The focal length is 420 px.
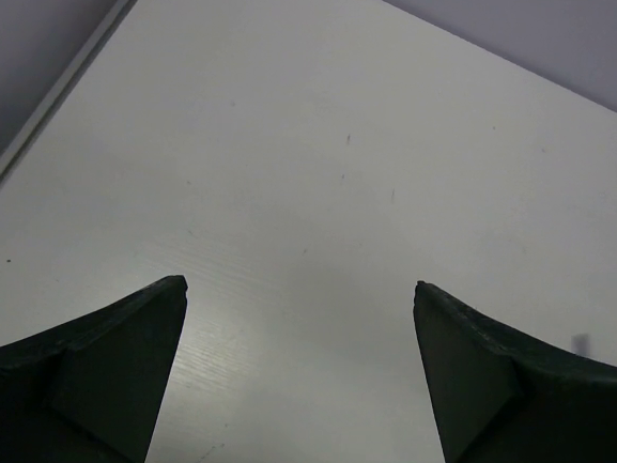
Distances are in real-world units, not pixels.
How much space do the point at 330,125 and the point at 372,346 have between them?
26.5 centimetres

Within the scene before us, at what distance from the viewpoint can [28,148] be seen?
414 millimetres

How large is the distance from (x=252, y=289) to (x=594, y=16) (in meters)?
0.578

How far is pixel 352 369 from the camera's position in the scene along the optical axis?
0.407 m

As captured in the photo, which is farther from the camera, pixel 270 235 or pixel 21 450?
pixel 270 235

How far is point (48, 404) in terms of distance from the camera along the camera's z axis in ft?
0.245

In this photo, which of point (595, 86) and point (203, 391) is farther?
point (595, 86)

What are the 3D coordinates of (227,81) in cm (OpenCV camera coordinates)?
(-9.5, -17.6, 49.9)

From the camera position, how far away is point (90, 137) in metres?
0.430

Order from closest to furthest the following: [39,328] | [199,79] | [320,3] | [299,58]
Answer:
[39,328] → [199,79] → [299,58] → [320,3]

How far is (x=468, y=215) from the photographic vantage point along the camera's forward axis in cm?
51.5

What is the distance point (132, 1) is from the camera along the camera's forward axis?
51.7cm

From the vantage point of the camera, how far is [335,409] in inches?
15.30

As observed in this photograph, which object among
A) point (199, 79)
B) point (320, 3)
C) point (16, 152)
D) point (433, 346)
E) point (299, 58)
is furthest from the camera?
point (320, 3)

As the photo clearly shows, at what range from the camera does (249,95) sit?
0.500 metres

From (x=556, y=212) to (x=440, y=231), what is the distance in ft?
0.618

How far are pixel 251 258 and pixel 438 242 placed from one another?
0.220m

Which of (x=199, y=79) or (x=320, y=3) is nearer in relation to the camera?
(x=199, y=79)

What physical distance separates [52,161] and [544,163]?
60.7 centimetres

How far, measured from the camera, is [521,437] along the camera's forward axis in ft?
0.231

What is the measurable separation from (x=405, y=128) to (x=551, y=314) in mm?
288

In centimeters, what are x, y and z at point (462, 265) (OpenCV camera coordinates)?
(18.0, 4.0, 48.5)

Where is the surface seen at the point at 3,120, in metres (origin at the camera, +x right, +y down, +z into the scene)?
(-0.310, -0.113, 0.430)
